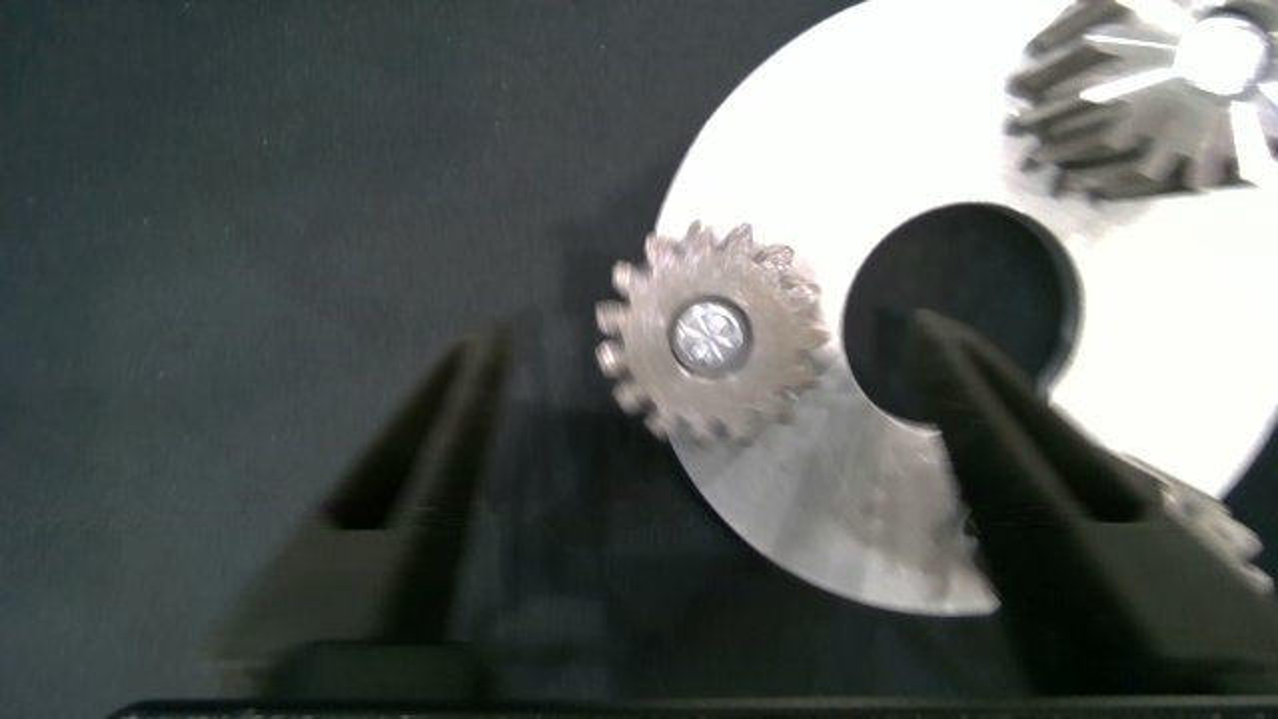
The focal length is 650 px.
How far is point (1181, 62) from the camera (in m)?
0.102
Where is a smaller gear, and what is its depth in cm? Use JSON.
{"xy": [713, 334], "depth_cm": 11.8}
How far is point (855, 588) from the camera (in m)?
0.152
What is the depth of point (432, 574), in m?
0.079
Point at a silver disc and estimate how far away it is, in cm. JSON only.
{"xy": [1199, 360], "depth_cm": 13.6}
